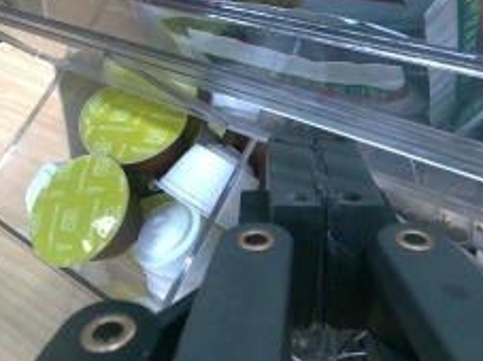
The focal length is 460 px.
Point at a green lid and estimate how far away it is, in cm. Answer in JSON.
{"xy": [77, 215], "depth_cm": 20.7}
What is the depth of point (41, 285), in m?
0.287
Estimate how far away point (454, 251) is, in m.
0.068
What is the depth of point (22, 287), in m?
0.288
